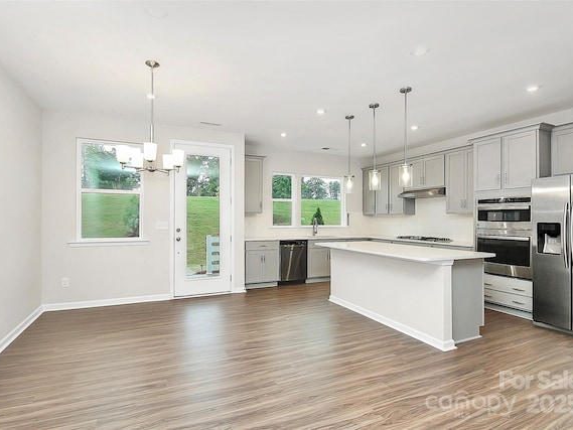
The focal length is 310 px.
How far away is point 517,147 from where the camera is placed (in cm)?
427

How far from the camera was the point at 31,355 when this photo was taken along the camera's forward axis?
9.52ft

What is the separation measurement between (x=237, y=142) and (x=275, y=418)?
14.3 ft

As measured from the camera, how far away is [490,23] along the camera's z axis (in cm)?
235

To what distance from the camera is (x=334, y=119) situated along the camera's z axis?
4639 mm

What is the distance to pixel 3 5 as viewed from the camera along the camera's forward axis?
214 centimetres

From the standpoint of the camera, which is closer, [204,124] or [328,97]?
[328,97]

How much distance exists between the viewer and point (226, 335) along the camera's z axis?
3426mm

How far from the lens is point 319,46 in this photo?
2660 mm

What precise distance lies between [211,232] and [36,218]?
2.37 meters

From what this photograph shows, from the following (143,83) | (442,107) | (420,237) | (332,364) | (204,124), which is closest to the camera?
(332,364)

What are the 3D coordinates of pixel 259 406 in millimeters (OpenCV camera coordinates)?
(-188, 1321, 2155)

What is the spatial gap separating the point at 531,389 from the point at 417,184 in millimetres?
4205

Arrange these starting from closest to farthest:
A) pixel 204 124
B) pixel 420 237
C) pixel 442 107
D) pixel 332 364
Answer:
pixel 332 364
pixel 442 107
pixel 204 124
pixel 420 237

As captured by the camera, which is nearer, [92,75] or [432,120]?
[92,75]

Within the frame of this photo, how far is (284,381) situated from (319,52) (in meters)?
2.78

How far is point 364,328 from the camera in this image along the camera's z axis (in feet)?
12.1

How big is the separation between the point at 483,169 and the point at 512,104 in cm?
99

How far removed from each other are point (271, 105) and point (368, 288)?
2.72 metres

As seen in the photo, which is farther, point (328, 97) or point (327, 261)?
point (327, 261)

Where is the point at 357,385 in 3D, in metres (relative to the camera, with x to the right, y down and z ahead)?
(0.55, 1.32, 2.44)

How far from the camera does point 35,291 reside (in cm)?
397

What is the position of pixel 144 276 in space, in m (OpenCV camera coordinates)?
(-2.18, 0.94, 4.76)
